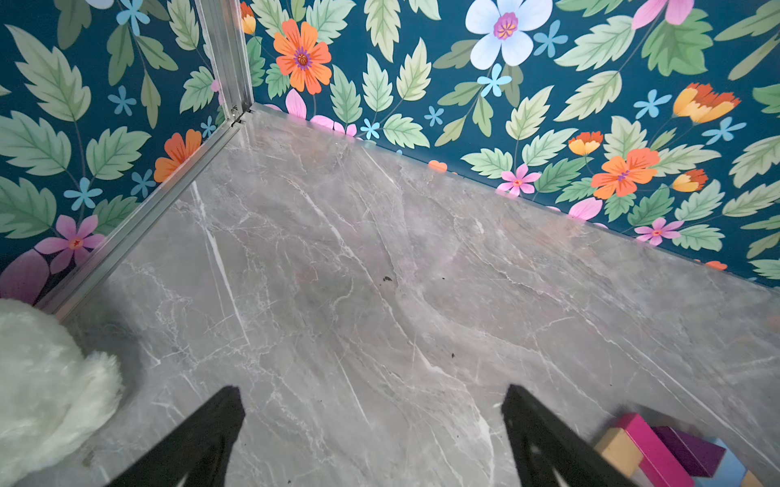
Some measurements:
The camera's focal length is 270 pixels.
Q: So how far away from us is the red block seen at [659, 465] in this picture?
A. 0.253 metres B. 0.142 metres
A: A. 0.253 metres
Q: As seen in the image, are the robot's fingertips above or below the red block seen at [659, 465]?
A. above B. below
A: A. above
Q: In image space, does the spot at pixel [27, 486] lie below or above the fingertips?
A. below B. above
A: A. below
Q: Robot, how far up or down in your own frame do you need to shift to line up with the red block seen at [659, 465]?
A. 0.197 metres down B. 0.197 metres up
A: A. 0.197 metres down
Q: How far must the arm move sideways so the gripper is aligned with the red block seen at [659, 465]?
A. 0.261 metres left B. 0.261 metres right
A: B. 0.261 metres right
